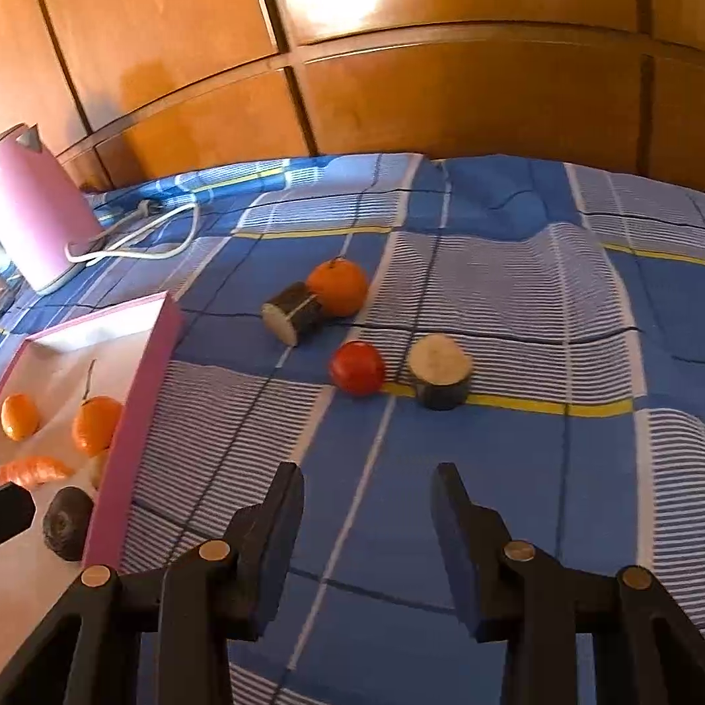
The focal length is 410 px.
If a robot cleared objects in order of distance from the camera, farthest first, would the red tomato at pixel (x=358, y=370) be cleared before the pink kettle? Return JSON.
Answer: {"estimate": "no"}
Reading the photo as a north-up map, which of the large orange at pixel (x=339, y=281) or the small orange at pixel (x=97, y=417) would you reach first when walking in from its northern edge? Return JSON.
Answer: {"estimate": "the large orange"}
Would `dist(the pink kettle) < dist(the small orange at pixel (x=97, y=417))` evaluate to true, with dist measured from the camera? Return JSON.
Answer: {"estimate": "no"}
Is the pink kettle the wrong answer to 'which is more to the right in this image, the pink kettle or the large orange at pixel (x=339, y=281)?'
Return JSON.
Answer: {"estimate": "yes"}
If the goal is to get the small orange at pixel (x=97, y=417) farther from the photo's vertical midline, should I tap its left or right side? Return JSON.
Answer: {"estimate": "right"}
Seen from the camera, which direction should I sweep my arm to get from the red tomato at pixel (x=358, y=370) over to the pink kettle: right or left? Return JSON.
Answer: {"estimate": "left"}
